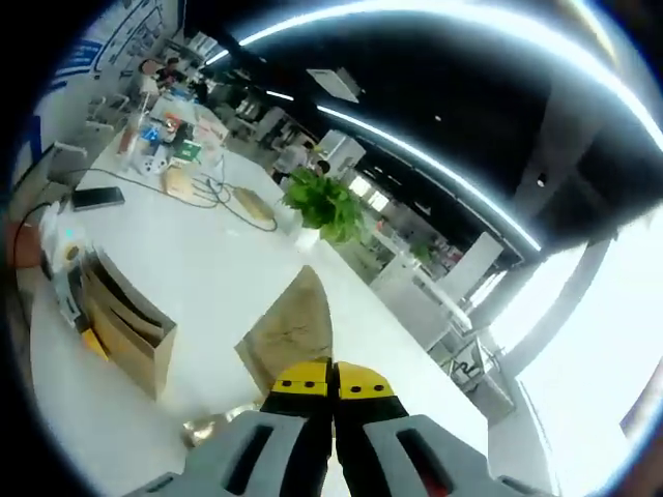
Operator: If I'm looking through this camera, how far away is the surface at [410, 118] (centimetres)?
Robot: Roughly 305.5 cm.
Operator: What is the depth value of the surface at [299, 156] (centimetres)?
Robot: Looks like 402.0 cm.
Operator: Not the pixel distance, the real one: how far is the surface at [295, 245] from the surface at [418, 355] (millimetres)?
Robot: Roughly 696 mm.
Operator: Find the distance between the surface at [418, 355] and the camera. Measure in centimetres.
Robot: I'd say 82.4 cm.
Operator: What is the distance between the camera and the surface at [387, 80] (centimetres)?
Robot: It's roughly 245.5 cm from the lens.
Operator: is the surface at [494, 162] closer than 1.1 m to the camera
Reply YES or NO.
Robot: NO.
